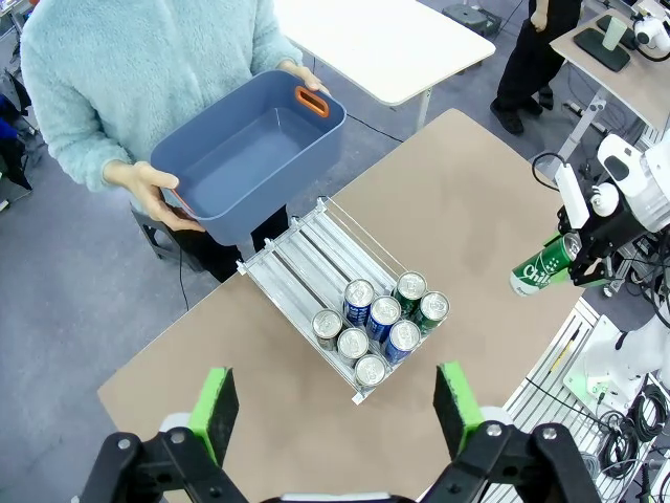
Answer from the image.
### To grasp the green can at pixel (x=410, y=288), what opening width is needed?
4.8 cm

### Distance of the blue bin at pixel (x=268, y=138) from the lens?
67.3 cm

